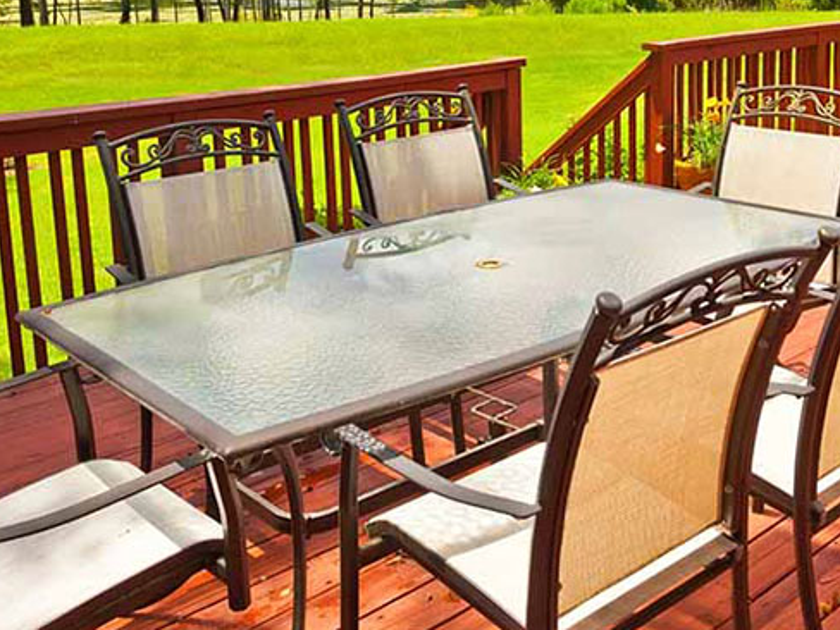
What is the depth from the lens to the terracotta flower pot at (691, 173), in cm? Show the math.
Edge pixels: (673, 175), (714, 175)
True size across the line of sight ≈ 22.4 cm
Size in pixels = 714 - 673 = 41 px
Focal length ≈ 1150 px
Distance = focal length · true size / size in pixels = 1150 · 22.4 / 41 = 628.3 cm
